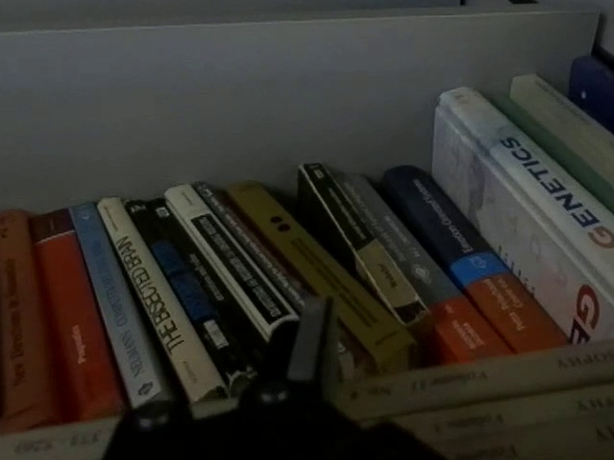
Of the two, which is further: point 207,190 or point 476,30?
point 207,190

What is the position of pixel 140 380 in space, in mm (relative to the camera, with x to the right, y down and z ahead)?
(-94, 87, 390)

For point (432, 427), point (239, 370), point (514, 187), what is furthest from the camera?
point (514, 187)

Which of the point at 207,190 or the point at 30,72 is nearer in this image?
the point at 30,72

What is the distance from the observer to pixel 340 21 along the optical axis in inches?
19.65

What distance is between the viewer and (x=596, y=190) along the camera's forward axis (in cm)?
40.6

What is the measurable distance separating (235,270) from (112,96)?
16.6 cm

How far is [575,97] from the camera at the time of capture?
0.534 metres

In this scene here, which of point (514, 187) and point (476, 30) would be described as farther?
point (476, 30)

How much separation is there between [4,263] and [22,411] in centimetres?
14.8

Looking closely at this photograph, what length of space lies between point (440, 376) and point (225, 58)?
40.2 cm

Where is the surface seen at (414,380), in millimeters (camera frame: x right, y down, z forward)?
(25, 35, 149)

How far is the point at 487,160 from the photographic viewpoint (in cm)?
46.5

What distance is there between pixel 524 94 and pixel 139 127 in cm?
30.7

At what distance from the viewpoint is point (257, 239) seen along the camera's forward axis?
49.0 cm

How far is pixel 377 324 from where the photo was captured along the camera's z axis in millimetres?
405

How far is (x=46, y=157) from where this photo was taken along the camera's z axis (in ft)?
1.746

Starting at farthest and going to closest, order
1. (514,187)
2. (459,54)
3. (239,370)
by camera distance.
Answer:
(459,54)
(514,187)
(239,370)

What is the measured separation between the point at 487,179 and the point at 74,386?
0.304 meters

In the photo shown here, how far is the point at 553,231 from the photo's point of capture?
38.9 centimetres

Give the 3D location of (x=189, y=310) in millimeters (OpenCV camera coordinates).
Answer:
(-75, 52, 434)

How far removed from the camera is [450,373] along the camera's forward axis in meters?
0.149

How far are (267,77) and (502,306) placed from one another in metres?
0.251
